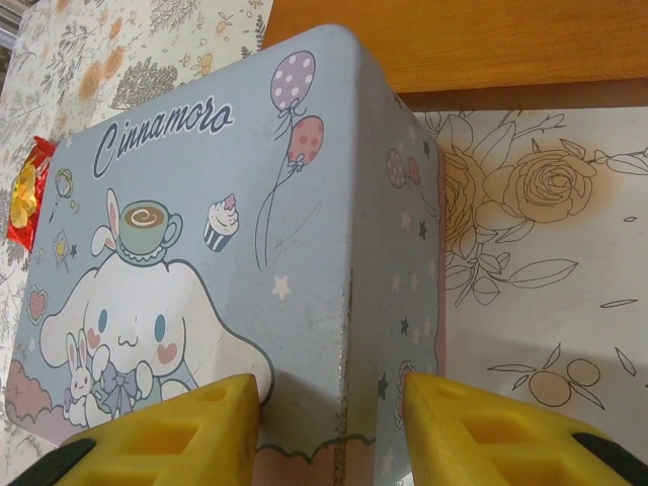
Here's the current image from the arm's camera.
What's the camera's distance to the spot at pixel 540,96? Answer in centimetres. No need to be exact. Roughly 13cm.
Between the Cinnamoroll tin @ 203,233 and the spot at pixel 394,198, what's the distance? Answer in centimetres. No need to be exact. Roughly 5cm.
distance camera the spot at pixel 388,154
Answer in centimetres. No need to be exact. Roughly 10cm.
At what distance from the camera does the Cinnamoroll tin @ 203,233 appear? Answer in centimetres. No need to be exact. Roughly 11cm.
